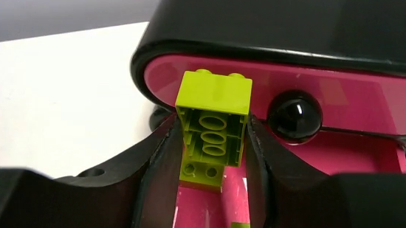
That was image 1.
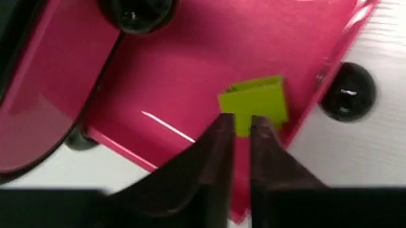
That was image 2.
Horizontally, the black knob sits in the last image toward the right.
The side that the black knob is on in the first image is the right.
